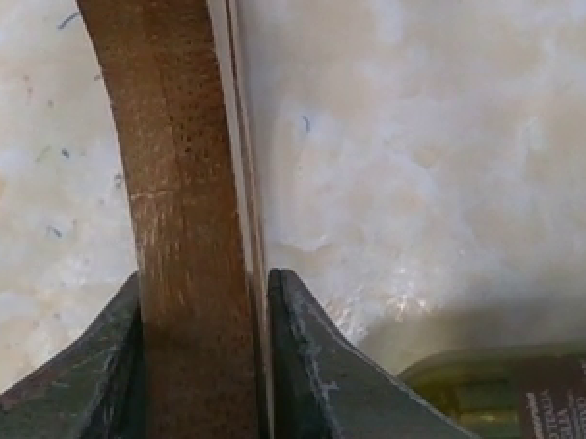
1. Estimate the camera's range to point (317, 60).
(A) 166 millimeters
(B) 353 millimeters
B
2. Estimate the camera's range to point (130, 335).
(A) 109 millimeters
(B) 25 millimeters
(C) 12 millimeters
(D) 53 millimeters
A
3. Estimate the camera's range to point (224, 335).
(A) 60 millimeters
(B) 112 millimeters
B
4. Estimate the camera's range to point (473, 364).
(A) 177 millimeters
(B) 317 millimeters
B
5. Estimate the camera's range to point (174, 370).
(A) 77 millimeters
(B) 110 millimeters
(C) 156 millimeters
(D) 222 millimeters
B
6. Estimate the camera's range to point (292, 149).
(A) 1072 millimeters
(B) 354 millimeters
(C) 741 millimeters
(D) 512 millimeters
B
